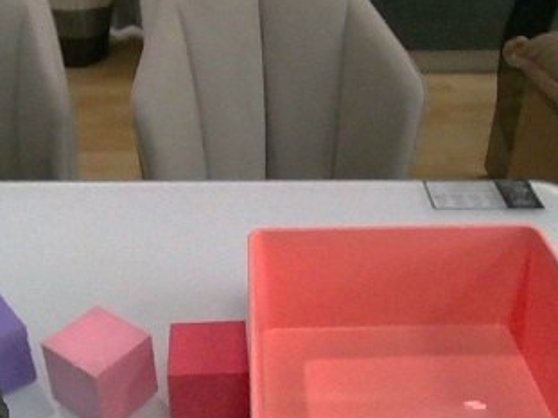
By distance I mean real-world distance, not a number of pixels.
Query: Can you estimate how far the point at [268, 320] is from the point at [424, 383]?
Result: The real-world distance between the point at [424, 383] and the point at [268, 320] is approximately 5.8 in.
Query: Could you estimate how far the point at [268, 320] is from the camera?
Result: The point at [268, 320] lies at roughly 25.4 in from the camera.
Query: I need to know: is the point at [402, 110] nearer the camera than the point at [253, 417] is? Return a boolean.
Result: false
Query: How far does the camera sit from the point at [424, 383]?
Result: The point at [424, 383] appears at a camera distance of 23.3 in.
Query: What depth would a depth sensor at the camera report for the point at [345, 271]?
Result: From where the picture was taken, the point at [345, 271] is about 24.7 in away.
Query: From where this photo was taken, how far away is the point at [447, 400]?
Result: The z-distance from the camera to the point at [447, 400] is 22.6 in.
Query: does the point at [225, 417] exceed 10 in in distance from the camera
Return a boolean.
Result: true
